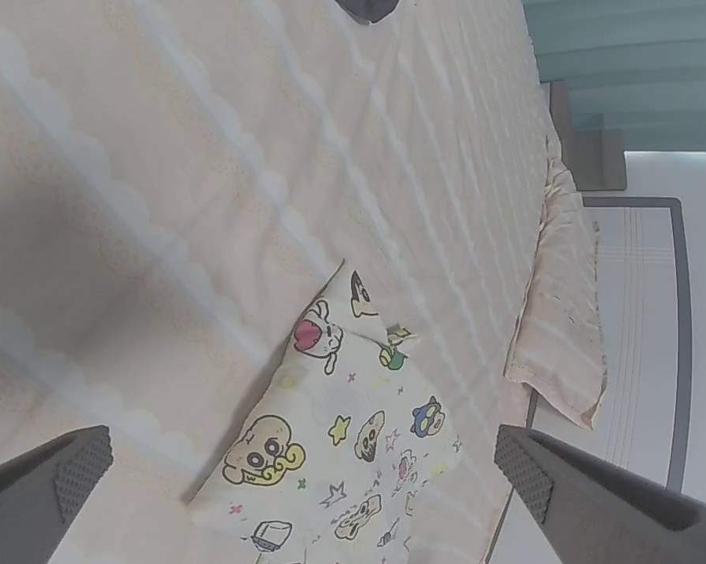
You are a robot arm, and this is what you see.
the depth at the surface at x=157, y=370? ~189 millimetres
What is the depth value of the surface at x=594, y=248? ~1279 millimetres
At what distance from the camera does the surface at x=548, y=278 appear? ~931 millimetres
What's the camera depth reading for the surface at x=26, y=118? ~123 millimetres
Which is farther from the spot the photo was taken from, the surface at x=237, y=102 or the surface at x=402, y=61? The surface at x=402, y=61
